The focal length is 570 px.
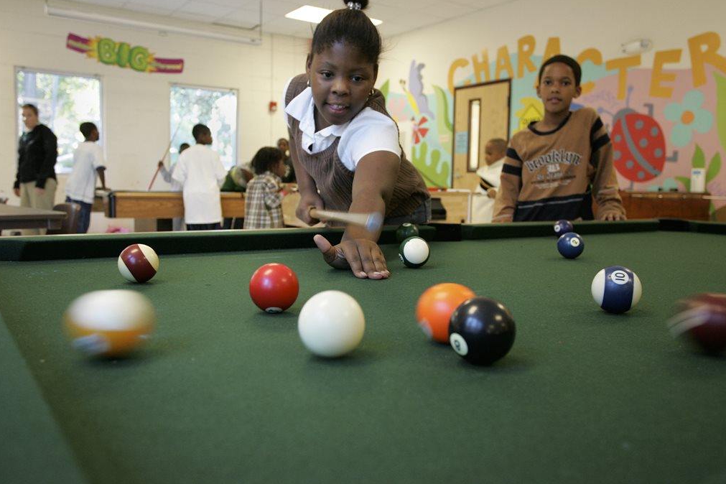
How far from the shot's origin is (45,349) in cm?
89

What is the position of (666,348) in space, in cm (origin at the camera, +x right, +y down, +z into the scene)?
(52, 18, 99)

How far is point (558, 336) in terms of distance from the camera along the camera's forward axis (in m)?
1.05

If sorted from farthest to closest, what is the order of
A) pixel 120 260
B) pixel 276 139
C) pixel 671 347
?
pixel 276 139 > pixel 120 260 > pixel 671 347

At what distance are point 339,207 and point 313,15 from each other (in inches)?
266

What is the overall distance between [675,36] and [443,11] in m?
3.29

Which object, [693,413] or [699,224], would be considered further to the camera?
[699,224]

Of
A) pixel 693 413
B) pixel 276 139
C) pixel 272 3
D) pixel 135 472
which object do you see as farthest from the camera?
pixel 276 139

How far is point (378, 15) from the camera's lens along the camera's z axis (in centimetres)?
841

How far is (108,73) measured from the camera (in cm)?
840

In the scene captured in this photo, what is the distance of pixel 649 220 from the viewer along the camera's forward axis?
3.30 meters

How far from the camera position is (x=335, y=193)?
245 centimetres

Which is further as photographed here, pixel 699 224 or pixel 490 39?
pixel 490 39

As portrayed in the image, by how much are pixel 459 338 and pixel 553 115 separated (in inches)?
111

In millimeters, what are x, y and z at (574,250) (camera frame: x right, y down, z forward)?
(766, 32, 2077)

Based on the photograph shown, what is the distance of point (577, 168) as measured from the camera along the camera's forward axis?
3.31 metres

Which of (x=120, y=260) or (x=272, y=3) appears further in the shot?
(x=272, y=3)

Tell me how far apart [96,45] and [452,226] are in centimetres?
767

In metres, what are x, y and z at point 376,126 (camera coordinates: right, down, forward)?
(0.05, -0.42, 2.06)

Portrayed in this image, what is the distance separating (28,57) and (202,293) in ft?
26.7

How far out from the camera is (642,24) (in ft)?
20.2

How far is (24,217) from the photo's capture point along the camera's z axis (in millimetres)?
3162

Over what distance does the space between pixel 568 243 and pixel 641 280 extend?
41 centimetres
